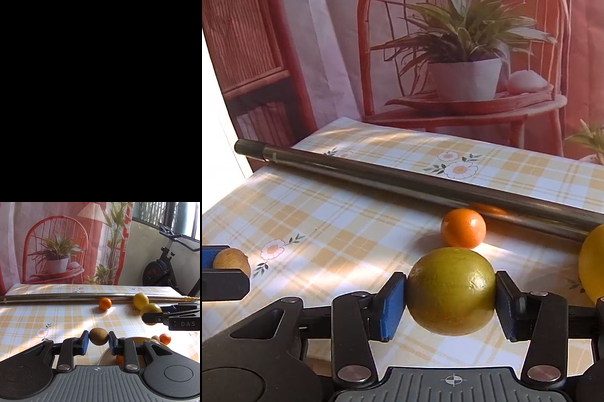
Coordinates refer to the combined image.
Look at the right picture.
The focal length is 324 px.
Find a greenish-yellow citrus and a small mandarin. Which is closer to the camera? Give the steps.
Greenish-yellow citrus: at (451, 292), depth ≈ 12.6 cm
Small mandarin: at (464, 228), depth ≈ 26.0 cm
Comparison: 12.6 < 26.0
Closer: greenish-yellow citrus
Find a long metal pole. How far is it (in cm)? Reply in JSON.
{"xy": [422, 187], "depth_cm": 32.0}
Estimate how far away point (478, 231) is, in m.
0.261
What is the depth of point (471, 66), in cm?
57.2
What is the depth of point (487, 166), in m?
0.385
